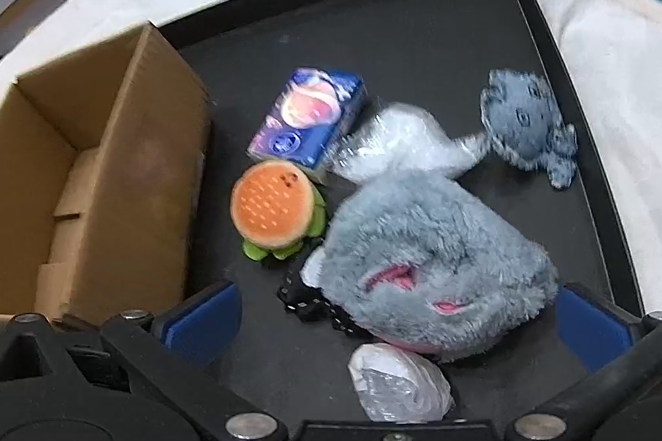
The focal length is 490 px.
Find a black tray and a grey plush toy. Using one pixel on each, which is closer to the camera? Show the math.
Black tray: at (421, 19), depth ~ 35.3 cm
Grey plush toy: at (527, 132), depth ~ 25.3 cm
Comparison: 25.3 < 35.3
Closer to the camera: grey plush toy
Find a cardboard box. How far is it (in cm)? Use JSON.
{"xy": [81, 254], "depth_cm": 19.2}
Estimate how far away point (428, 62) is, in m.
0.328
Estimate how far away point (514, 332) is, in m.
0.219
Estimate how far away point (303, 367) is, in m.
0.234
